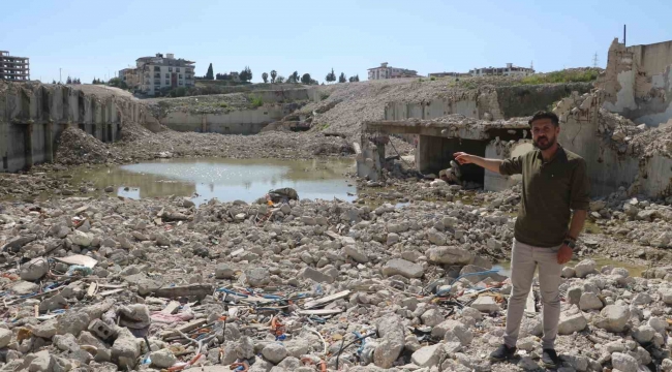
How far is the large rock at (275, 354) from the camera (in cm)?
453.9
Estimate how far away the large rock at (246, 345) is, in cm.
460.5
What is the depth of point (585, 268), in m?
7.01
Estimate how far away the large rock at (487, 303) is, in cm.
528.3
